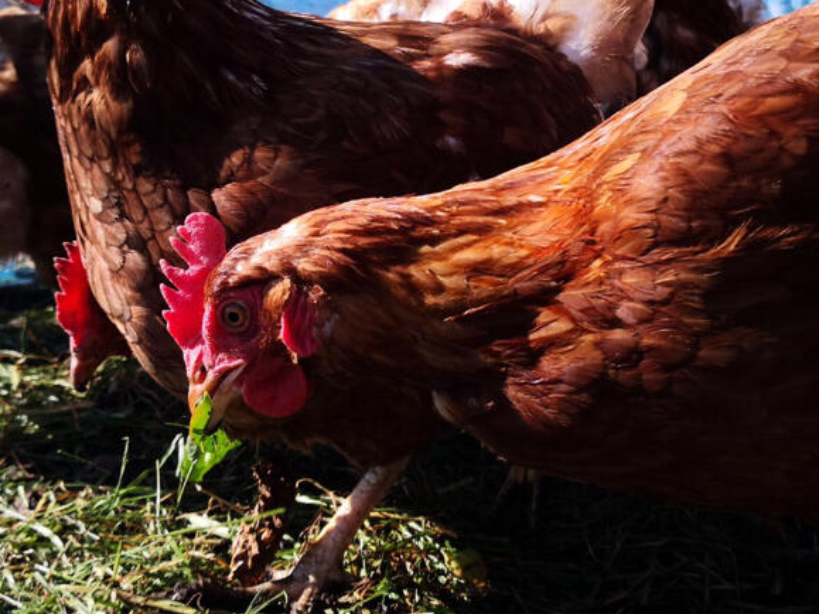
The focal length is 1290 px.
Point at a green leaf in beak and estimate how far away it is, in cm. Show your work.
Position in the image: (204, 444)
Edge pixels: (197, 483), (210, 396)
Span in pixels = sqrt((210 - 197)**2 + (483 - 396)**2) = 88 px
Physical span ~ 3.2 cm
Depth = focal length * physical span / span in pixels = 1290 * 3.2 / 88 = 46.9 cm
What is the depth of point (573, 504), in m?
0.586
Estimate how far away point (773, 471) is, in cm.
39.8
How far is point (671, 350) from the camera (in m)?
0.388
